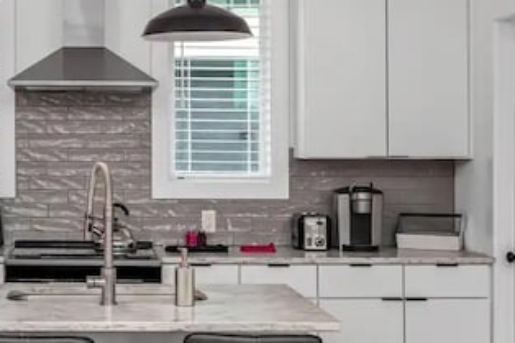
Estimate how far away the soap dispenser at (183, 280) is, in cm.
348.8
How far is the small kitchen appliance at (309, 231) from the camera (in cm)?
539.5
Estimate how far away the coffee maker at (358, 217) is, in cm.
536.7
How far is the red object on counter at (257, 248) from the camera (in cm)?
538.7
